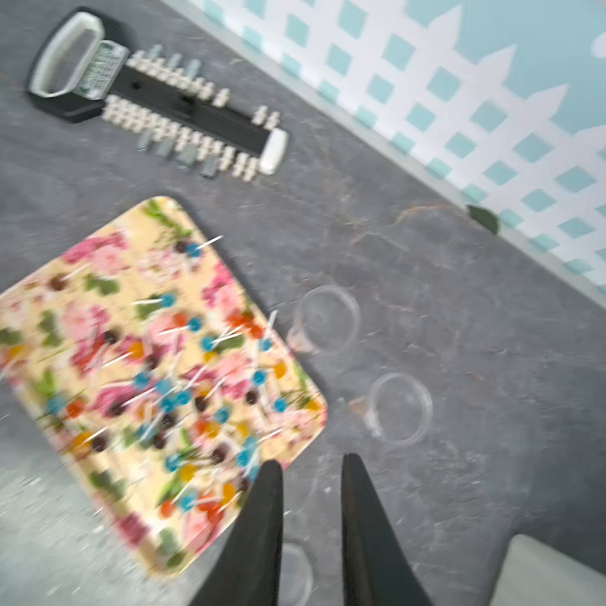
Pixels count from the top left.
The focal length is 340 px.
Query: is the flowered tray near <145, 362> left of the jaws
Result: yes
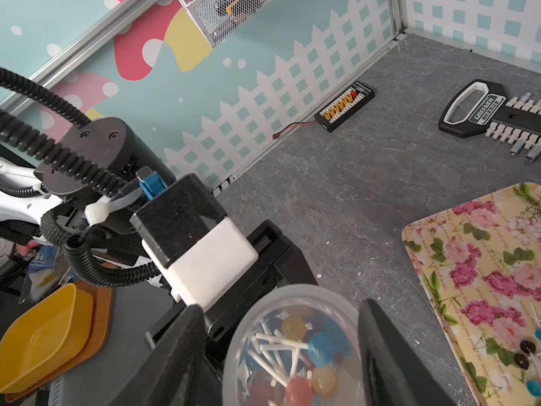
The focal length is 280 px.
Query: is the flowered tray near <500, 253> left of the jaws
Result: no
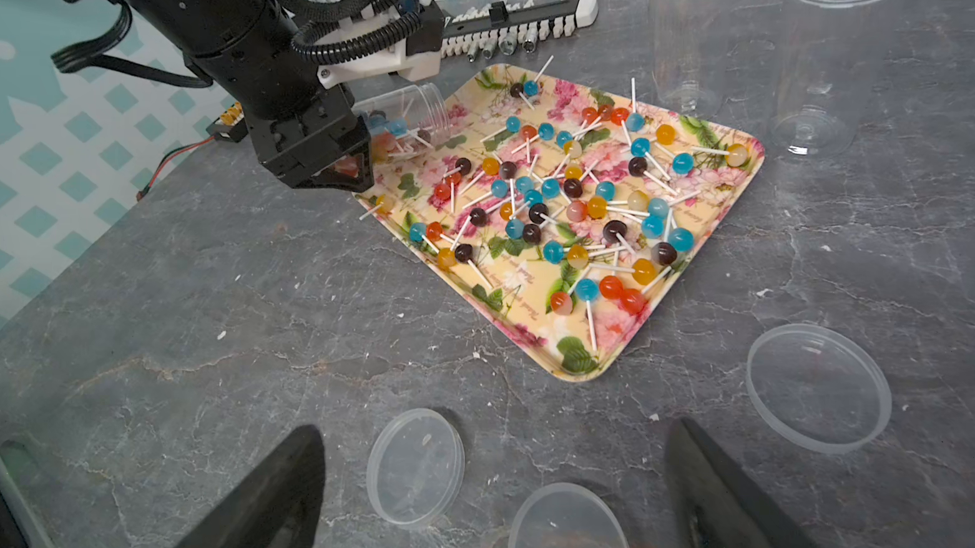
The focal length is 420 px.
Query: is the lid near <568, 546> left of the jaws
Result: no
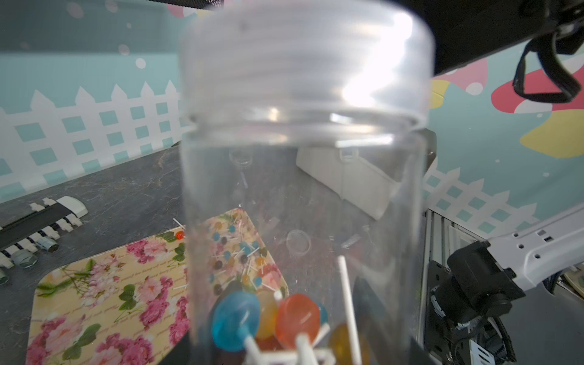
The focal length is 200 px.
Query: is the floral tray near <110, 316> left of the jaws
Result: yes
